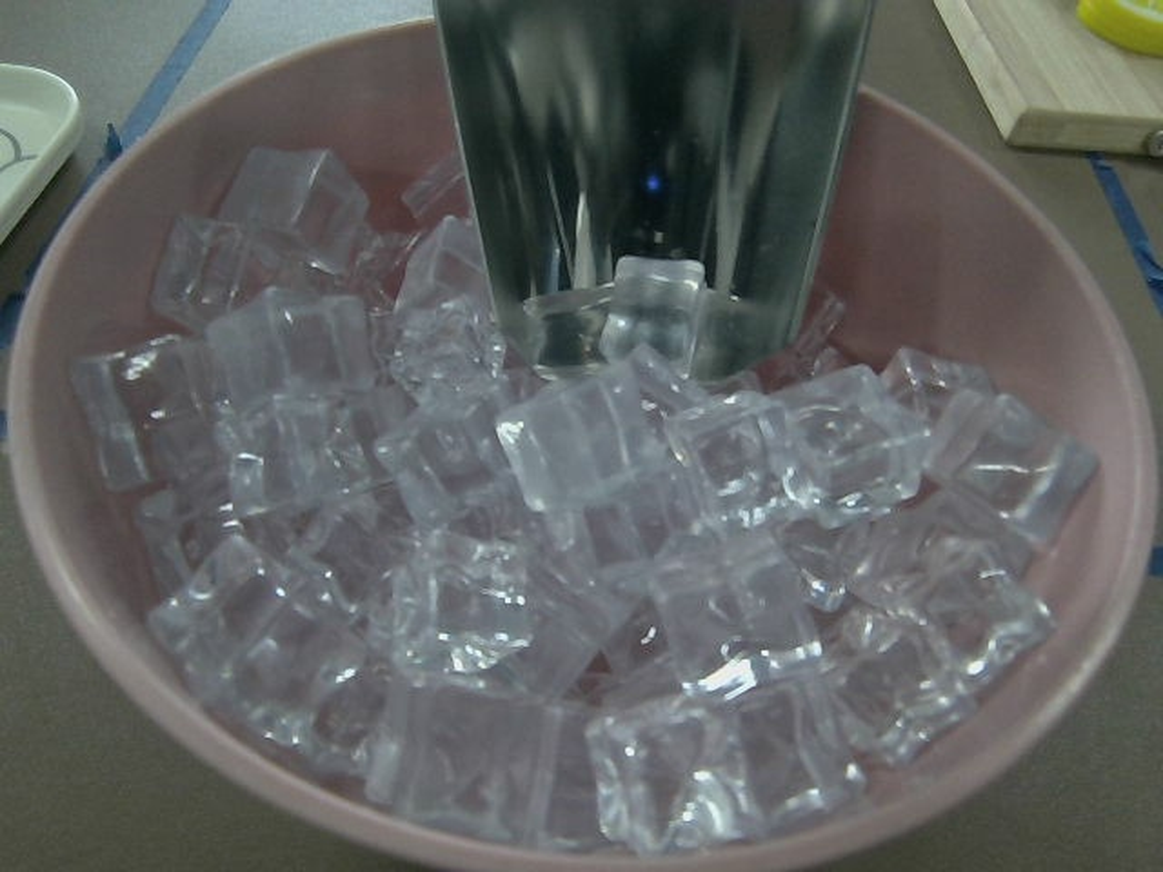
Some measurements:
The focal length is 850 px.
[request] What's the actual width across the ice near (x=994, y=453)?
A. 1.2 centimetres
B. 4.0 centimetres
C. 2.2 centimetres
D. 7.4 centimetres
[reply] C.
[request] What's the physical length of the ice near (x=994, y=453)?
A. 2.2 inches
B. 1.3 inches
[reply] B.
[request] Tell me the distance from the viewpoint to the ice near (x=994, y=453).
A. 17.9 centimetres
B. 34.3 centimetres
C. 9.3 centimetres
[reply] A.
